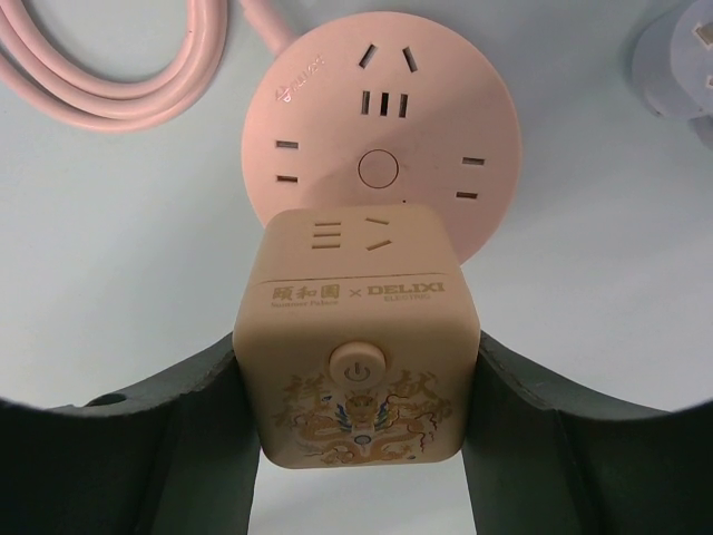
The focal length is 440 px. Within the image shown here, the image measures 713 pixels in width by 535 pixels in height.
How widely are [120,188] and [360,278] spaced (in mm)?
142

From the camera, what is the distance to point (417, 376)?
10.1 cm

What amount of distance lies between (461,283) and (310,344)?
0.129 ft

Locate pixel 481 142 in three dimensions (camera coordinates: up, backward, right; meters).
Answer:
(0.044, -0.148, 0.041)

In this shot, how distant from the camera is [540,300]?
203mm

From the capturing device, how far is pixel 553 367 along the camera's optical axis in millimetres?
223

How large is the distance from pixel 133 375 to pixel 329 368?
0.658 feet

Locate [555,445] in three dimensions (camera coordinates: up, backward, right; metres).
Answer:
(-0.025, -0.063, 0.028)

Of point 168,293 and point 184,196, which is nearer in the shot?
point 184,196

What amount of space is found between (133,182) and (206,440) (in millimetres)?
149

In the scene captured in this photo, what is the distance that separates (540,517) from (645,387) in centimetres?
19.6

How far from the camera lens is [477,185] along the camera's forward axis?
0.510 ft

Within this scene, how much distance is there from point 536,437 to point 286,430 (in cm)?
6.2

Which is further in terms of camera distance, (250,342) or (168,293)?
(168,293)

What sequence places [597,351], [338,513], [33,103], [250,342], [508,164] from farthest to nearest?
[338,513]
[597,351]
[33,103]
[508,164]
[250,342]

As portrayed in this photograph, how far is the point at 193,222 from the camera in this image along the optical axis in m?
0.197

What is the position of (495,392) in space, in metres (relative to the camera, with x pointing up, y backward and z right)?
(-0.026, -0.091, 0.028)

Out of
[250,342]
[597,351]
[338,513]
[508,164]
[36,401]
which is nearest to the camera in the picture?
[250,342]

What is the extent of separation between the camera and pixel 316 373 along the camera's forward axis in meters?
0.100

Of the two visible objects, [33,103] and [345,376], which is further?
[33,103]

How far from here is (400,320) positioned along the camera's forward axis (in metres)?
0.096

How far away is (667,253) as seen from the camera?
0.613 ft

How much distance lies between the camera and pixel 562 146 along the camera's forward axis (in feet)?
0.552
